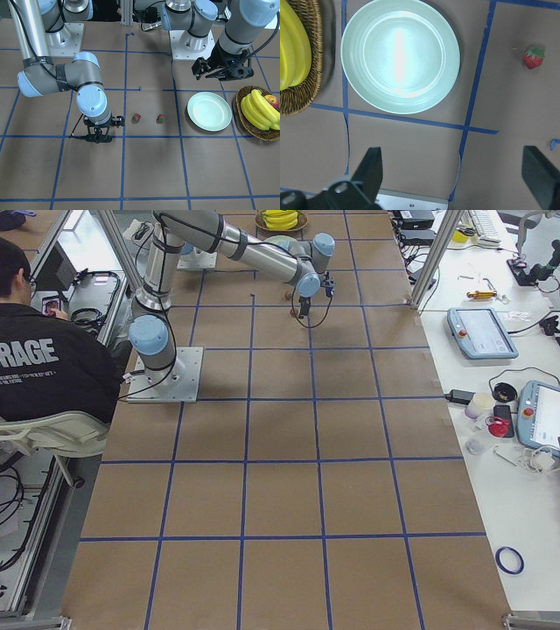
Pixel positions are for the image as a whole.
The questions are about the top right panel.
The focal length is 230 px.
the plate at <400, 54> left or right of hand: left
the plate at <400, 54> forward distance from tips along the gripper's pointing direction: 25cm
